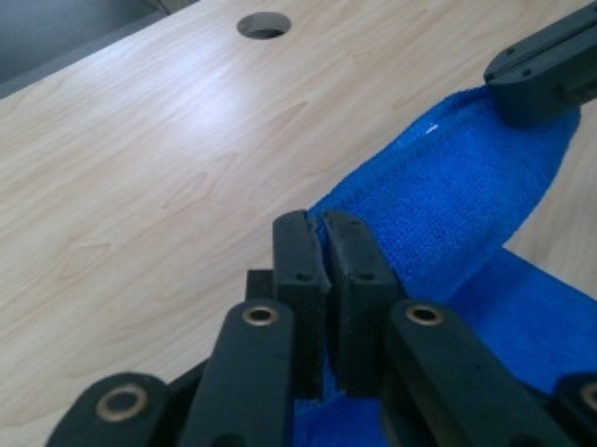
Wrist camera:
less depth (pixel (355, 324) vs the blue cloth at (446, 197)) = pixel (355, 324)
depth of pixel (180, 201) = 26.0 centimeters
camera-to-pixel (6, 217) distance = 25.3 centimeters
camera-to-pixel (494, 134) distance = 16.2 centimeters
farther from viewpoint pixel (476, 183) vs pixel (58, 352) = pixel (58, 352)
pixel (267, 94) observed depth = 32.5 centimeters
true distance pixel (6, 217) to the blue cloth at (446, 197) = 25.2 centimeters
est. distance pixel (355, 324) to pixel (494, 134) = 11.6 centimeters
